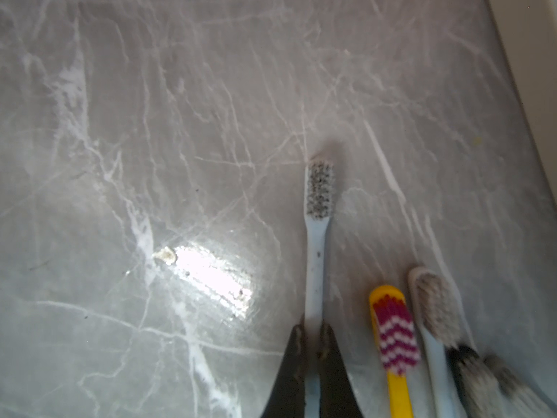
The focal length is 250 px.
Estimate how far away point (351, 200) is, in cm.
9.3
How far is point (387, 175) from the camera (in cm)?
9.2
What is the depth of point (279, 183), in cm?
9.3
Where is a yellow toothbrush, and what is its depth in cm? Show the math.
Location: (391, 318)
Edge pixels: (380, 357), (418, 350)
Apparent size = sqrt((418 - 380)^2 + (357 - 350)^2) = 39 px
Actual size: about 1.3 cm
Depth = focal length * actual size / apparent size = 250 * 1.3 / 39 = 8.3 cm
